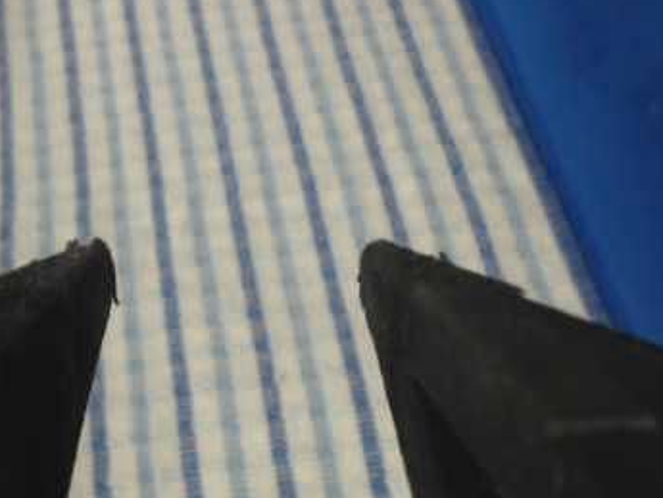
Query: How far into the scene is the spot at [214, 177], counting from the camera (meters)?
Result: It's about 0.434 meters away.
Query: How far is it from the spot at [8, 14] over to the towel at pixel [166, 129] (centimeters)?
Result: That's roughly 9.1 centimeters.
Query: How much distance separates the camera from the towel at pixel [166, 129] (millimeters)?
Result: 448 millimeters, roughly.
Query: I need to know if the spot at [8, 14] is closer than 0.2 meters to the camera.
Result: nope
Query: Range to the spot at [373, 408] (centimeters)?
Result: About 37.9 centimeters from the camera.
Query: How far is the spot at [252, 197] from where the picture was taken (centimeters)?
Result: Depth: 43.0 centimeters.
